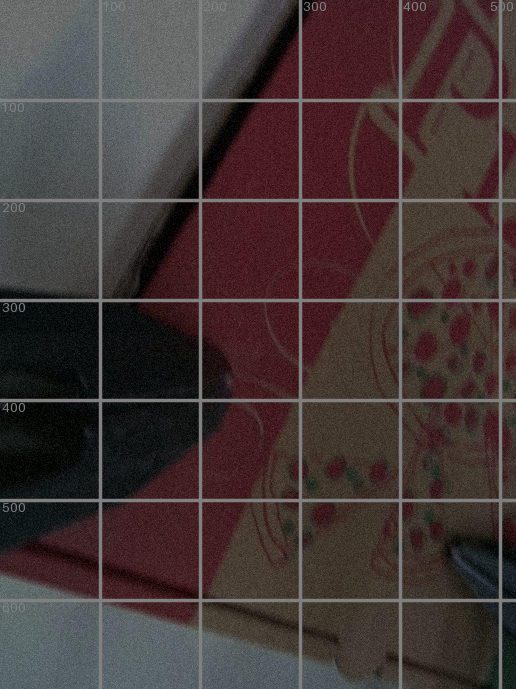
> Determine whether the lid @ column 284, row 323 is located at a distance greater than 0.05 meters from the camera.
yes
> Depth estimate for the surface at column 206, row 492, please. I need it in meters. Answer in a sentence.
The surface at column 206, row 492 has a depth from the camera of 0.102 meters.
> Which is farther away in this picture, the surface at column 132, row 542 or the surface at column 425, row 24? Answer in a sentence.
Between the surface at column 132, row 542 and the surface at column 425, row 24, the more distant from the lens is the surface at column 425, row 24.
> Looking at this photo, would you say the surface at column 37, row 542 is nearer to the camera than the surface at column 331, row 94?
yes
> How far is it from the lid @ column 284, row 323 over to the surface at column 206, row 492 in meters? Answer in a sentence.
The lid @ column 284, row 323 and the surface at column 206, row 492 are 0.046 meters apart.
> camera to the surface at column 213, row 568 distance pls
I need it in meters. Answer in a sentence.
Measured from the camera, the surface at column 213, row 568 is 0.103 meters away.
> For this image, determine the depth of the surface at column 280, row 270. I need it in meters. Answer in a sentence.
From the viewpoint of this photo, the surface at column 280, row 270 is 0.108 meters away.
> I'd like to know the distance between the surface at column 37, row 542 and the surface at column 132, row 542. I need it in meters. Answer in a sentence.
The distance of the surface at column 37, row 542 from the surface at column 132, row 542 is about 0.019 meters.
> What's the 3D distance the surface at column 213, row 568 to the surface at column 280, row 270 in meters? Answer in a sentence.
The surface at column 280, row 270 lies at a distance from the surface at column 213, row 568 of about 0.076 meters.
